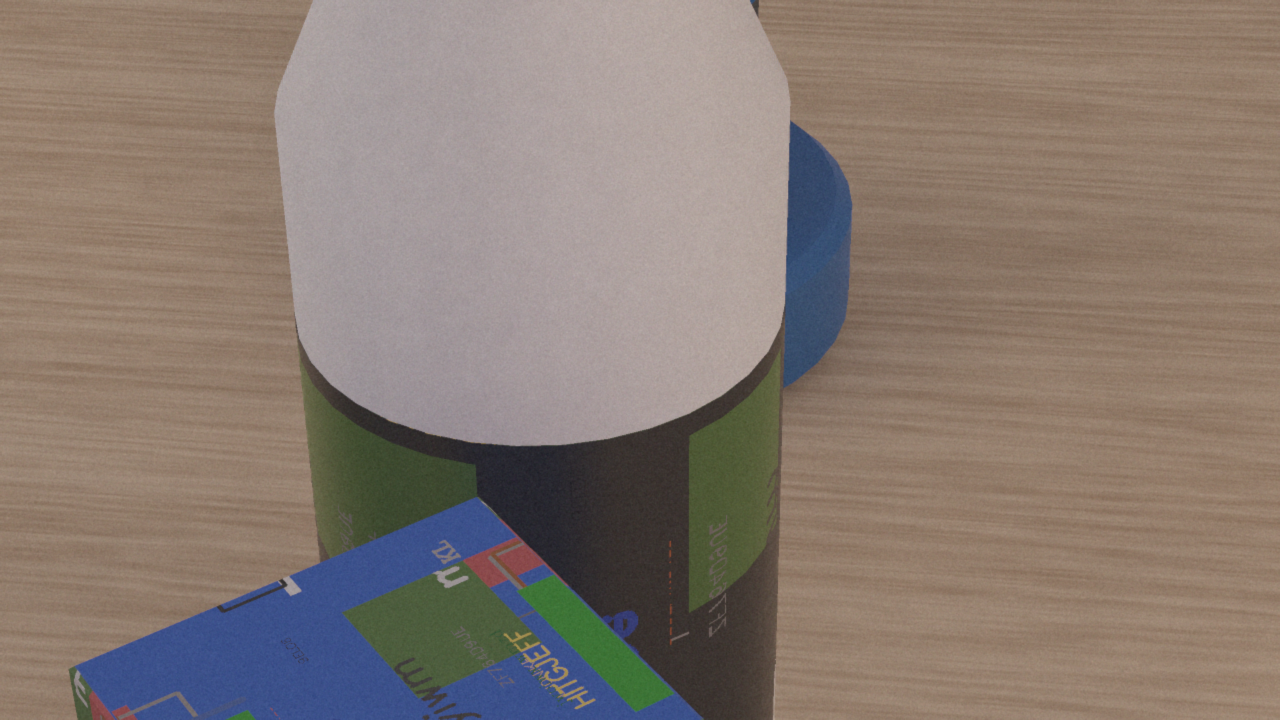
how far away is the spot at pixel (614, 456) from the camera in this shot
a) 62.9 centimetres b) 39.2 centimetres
b) 39.2 centimetres
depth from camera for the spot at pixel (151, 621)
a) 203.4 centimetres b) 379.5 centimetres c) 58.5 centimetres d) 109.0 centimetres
c) 58.5 centimetres
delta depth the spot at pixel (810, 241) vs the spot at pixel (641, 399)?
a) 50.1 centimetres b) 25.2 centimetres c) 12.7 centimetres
b) 25.2 centimetres
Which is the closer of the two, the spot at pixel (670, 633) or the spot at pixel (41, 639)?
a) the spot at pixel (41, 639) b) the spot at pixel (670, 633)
b) the spot at pixel (670, 633)
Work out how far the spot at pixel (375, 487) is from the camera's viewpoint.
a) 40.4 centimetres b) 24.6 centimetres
a) 40.4 centimetres
